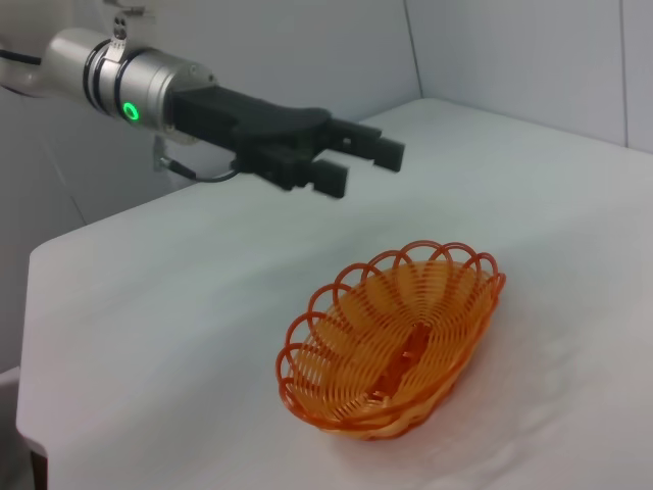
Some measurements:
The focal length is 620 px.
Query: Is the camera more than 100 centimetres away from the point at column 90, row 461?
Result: No.
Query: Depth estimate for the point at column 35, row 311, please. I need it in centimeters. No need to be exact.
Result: Around 64 centimetres.
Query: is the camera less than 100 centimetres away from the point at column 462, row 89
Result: Yes.
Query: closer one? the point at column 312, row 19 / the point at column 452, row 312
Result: The point at column 452, row 312.
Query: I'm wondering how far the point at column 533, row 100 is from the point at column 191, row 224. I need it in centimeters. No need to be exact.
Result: Around 43 centimetres.
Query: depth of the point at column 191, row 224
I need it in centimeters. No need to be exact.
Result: Around 74 centimetres.
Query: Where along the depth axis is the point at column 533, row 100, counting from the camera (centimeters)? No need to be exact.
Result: Around 72 centimetres.
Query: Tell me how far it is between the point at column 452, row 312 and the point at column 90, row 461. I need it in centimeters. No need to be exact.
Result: Around 26 centimetres.
